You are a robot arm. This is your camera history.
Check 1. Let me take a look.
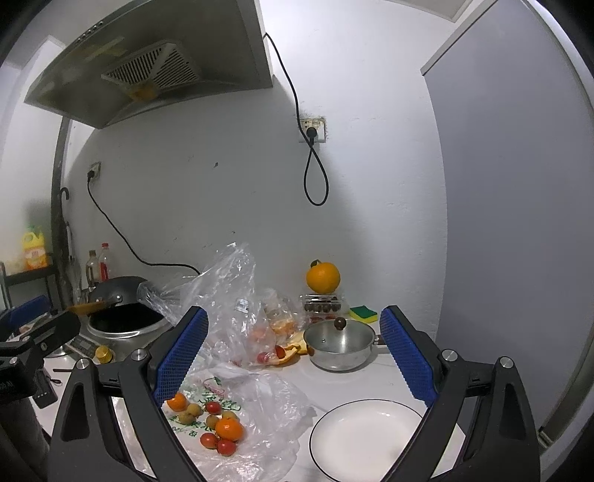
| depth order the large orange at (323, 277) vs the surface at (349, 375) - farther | The large orange at (323, 277) |
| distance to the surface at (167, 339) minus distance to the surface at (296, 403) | -209 millimeters |
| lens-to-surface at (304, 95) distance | 701 millimeters |
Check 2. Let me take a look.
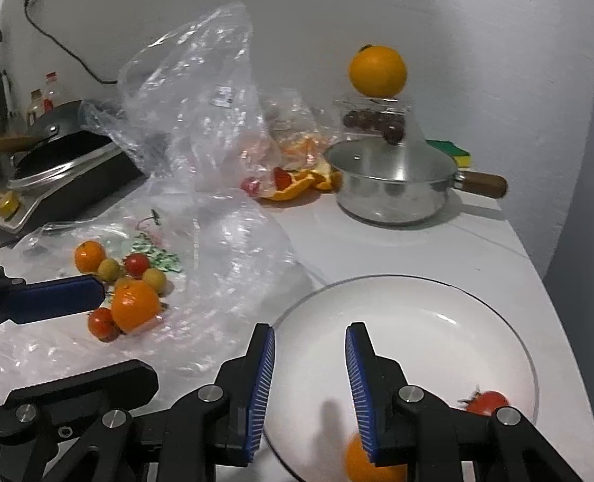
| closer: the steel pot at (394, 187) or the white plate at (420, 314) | The white plate |
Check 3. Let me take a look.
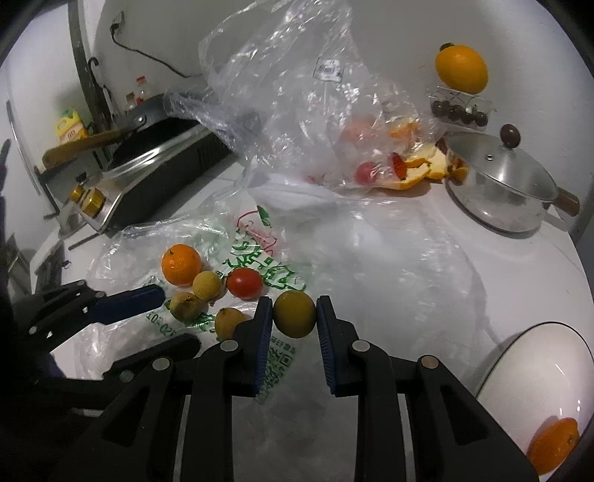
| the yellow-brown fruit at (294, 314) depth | 109 millimeters |
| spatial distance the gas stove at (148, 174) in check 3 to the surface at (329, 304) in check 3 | 282 millimeters |
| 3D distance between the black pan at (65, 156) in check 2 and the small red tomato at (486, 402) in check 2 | 631 millimeters |
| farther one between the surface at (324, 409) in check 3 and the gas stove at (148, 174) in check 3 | The gas stove at (148, 174) in check 3 |
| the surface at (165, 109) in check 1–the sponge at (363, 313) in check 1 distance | 1086 millimeters |
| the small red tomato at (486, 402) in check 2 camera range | 144 millimeters |
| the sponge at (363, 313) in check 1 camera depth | 699 millimeters |
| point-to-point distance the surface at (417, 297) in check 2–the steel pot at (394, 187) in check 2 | 136 millimeters |
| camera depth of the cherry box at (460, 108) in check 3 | 257 millimeters |
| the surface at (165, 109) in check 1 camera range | 713 millimeters |
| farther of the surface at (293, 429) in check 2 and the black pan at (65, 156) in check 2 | The black pan at (65, 156) in check 2 |
